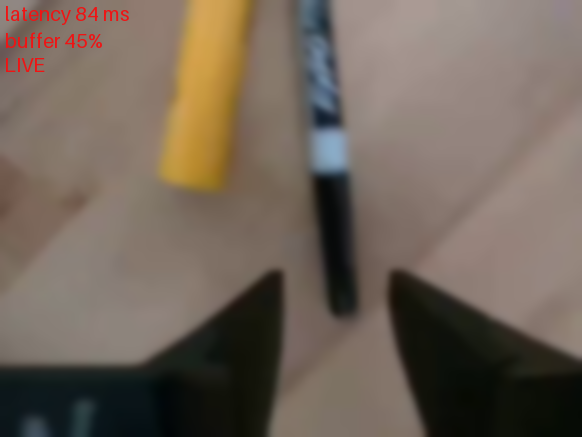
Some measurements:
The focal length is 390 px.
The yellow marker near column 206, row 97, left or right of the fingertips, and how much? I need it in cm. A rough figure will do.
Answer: 4 centimeters to the left or so.
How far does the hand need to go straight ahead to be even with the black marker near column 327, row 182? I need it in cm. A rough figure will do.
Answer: Something like 2 centimeters.
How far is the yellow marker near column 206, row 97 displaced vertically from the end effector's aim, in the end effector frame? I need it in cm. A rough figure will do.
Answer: Jog 5 centimeters up.
